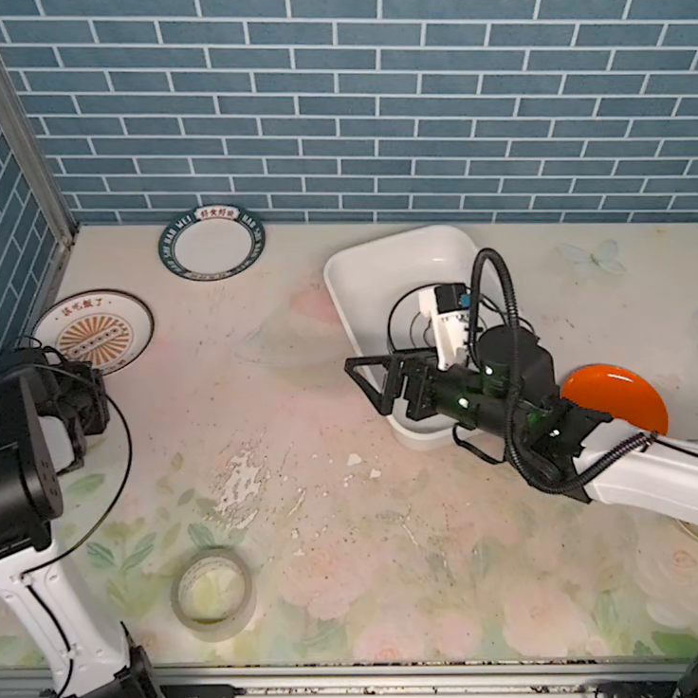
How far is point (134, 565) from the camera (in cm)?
86.6
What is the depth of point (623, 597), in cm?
84.4
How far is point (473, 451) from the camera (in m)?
0.73
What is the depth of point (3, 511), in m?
0.52
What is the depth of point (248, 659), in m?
0.80
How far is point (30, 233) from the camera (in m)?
1.19
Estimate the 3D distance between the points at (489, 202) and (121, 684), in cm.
92.0
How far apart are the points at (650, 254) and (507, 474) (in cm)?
52.3
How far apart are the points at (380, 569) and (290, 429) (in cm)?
23.4
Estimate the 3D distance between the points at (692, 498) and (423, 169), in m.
0.77
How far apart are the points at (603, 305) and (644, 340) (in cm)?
8.6
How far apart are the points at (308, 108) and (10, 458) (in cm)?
72.0
